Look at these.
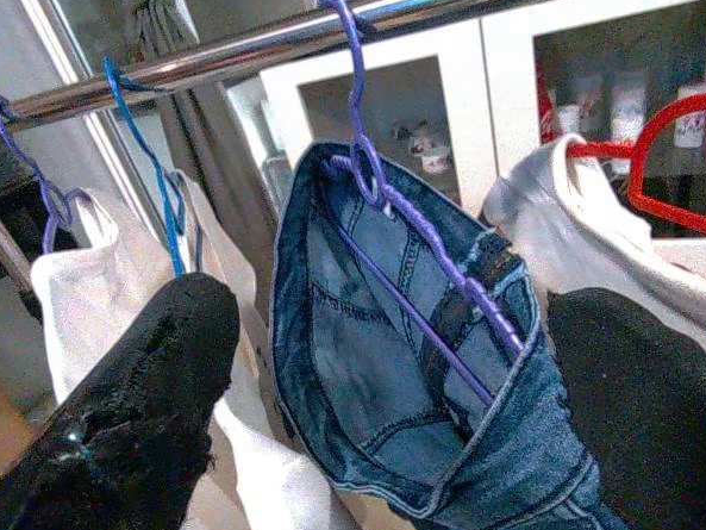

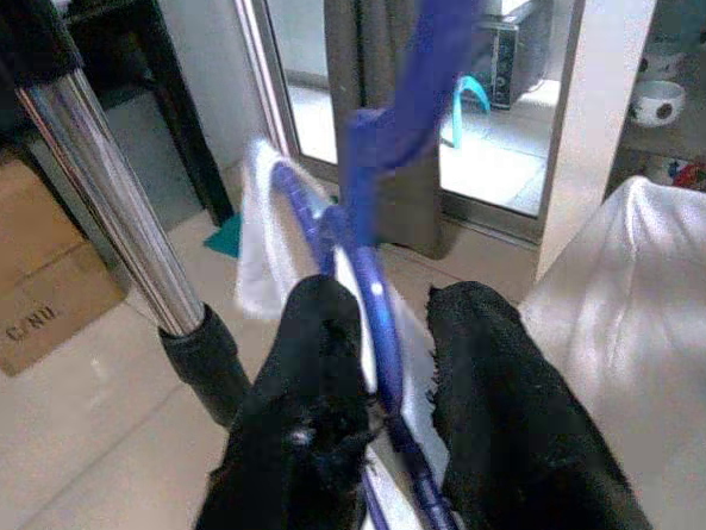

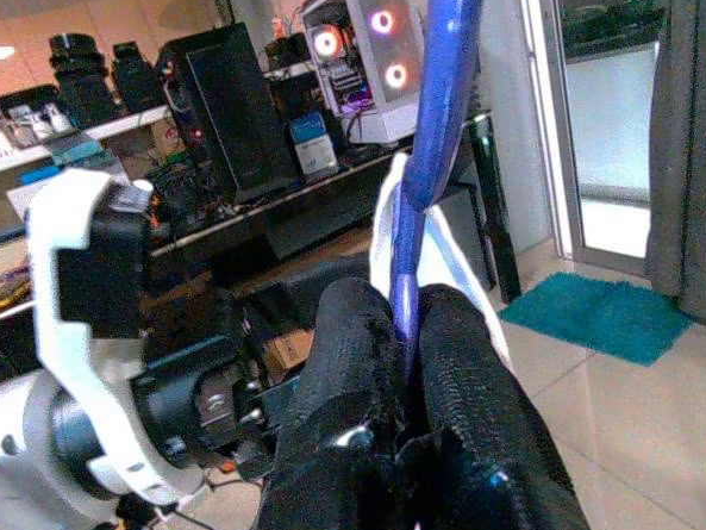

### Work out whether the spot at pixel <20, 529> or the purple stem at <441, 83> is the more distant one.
the spot at pixel <20, 529>

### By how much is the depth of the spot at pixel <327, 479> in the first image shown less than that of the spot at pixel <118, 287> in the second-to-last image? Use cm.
104.5 centimetres

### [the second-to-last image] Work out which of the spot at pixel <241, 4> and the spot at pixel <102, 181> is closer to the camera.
the spot at pixel <102, 181>

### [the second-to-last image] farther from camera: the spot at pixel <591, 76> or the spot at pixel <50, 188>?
the spot at pixel <50, 188>

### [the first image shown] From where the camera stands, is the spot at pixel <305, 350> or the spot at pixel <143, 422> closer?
the spot at pixel <143, 422>

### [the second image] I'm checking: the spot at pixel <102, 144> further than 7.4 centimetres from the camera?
yes

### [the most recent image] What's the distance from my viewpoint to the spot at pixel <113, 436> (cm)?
about 16.8 centimetres

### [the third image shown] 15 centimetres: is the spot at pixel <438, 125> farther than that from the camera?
no

